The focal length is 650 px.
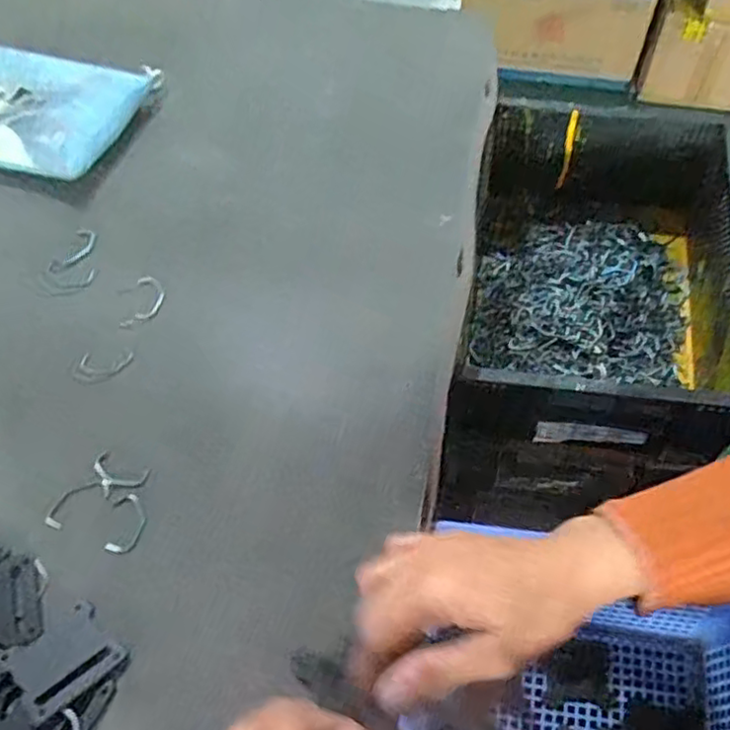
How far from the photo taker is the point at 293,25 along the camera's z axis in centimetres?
64.2

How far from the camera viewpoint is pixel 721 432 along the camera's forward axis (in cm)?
52.2

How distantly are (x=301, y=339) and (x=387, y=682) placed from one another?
0.819 feet

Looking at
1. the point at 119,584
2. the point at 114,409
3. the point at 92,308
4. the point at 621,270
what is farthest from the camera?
the point at 621,270

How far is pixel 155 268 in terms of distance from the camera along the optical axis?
49.5cm

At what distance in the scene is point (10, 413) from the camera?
1.401 ft

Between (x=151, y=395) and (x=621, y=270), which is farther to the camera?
(x=621, y=270)

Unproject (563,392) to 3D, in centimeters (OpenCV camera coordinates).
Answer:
(15.4, 2.3, 49.0)

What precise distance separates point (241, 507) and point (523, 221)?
1.609 feet

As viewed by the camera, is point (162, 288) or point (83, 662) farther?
point (162, 288)

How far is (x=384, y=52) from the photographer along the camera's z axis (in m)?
0.61

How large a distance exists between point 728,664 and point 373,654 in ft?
0.87

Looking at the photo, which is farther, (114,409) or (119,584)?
(114,409)

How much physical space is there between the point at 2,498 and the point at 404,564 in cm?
24.3

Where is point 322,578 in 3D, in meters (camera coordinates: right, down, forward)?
(-0.023, 0.121, 0.359)

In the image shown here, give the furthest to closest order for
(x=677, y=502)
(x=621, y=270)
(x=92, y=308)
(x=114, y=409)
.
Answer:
(x=621, y=270) > (x=92, y=308) > (x=114, y=409) > (x=677, y=502)

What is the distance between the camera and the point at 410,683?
0.915 feet

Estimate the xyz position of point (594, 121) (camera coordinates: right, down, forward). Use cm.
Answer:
(23.4, -24.2, 66.9)

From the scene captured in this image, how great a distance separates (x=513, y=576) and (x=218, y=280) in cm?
30.6

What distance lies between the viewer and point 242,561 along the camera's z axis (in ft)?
1.20

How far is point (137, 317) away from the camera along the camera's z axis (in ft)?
1.53

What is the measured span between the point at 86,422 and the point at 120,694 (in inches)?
6.56

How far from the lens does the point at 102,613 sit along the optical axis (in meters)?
0.35
